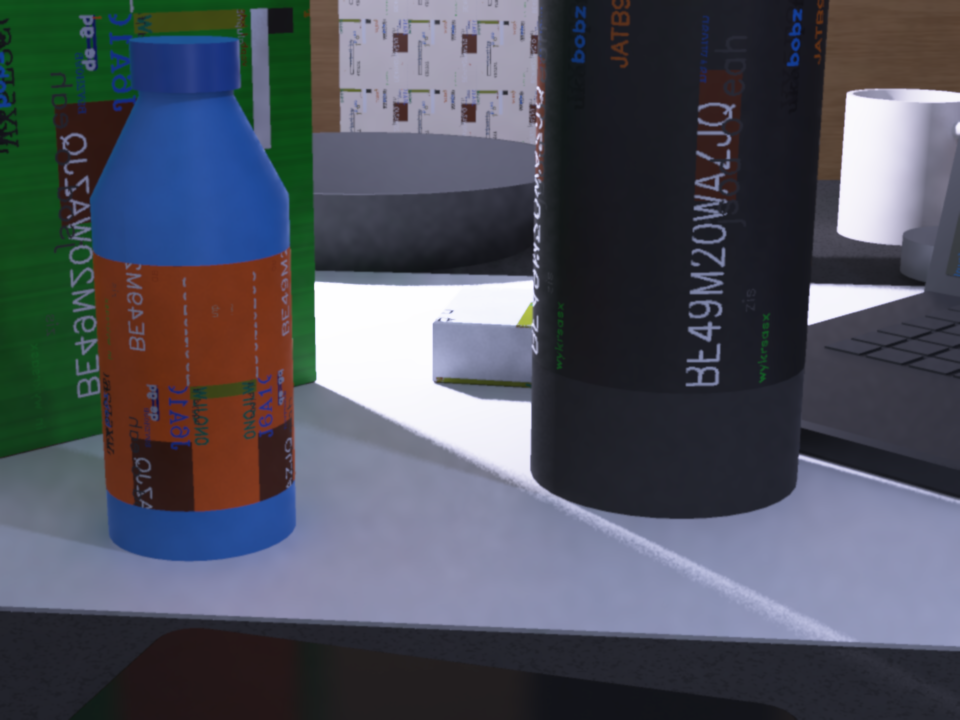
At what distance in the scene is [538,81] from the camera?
19.41 inches

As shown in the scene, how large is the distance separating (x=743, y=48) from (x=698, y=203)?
45 mm

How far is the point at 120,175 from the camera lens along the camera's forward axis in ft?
1.425

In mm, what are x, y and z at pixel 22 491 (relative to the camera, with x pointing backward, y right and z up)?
(-507, -145, -42)

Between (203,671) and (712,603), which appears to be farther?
(712,603)

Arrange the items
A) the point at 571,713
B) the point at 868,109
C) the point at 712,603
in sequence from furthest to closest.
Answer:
the point at 868,109
the point at 712,603
the point at 571,713

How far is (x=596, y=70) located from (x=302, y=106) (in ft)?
0.548

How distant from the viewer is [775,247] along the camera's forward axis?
475 mm

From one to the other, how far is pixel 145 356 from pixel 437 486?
0.117 metres

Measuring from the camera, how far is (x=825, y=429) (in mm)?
540

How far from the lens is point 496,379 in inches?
24.55

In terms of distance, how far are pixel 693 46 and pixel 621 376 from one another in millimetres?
100

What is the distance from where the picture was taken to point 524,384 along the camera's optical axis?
62.2cm

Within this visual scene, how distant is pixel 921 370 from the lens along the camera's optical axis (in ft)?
1.997

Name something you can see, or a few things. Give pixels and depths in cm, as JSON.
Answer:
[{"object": "bottle", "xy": [193, 315], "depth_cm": 43.4}]

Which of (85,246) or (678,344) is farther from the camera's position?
(85,246)

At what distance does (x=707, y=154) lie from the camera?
459mm

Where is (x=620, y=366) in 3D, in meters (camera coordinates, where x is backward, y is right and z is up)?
(-0.480, 0.042, -0.002)
